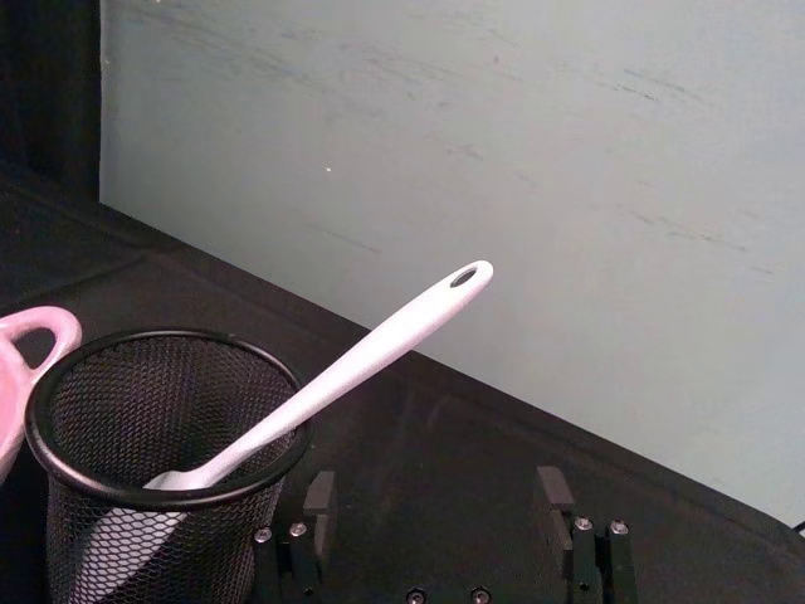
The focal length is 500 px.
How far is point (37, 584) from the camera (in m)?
0.204
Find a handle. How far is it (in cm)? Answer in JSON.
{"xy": [437, 305], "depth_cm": 17.2}
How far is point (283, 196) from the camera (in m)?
0.769
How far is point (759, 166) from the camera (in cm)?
56.8
